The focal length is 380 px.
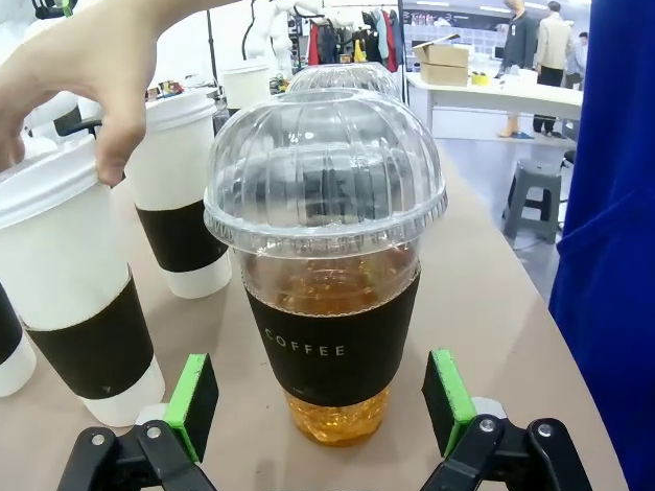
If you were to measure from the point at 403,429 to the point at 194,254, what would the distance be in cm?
20.9

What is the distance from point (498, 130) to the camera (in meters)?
4.182

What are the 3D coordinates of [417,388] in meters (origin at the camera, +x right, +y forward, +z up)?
(0.058, 0.226, -0.091)

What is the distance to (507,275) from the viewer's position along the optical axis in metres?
0.324

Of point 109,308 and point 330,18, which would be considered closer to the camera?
point 109,308

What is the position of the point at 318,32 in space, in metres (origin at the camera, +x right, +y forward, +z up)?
(-0.097, 3.576, 2.253)

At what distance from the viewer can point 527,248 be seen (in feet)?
6.403

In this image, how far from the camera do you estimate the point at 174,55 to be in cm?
202.8

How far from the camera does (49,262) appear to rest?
13.5 cm

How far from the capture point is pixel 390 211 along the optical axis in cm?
10.9

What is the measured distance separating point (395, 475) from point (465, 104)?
168.2cm

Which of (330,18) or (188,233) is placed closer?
(188,233)

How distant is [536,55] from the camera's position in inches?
147.01

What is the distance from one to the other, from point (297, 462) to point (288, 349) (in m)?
0.089

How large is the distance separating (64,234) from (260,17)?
7.564ft

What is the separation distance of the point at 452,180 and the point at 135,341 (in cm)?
46.8

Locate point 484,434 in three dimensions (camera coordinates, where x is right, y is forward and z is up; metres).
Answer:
(0.040, 0.082, -0.048)

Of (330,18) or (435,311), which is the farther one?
(330,18)

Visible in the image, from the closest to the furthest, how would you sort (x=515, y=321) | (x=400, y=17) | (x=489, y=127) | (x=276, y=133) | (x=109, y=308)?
(x=276, y=133), (x=109, y=308), (x=515, y=321), (x=400, y=17), (x=489, y=127)

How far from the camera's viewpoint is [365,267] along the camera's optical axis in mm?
118

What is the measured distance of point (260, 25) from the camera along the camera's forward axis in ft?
6.523

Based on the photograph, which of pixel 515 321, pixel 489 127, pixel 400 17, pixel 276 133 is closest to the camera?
pixel 276 133

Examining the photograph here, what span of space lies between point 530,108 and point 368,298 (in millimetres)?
1823
